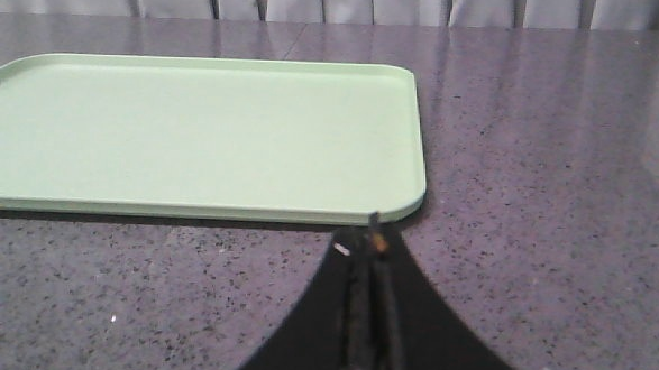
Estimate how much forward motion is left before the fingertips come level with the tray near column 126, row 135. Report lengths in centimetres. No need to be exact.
about 27 centimeters
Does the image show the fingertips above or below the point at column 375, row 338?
above
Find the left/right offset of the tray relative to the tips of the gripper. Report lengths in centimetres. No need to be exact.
left by 17 centimeters
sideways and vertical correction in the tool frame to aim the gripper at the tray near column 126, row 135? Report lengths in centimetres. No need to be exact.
left by 17 centimeters and down by 8 centimeters
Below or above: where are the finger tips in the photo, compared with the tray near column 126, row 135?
below
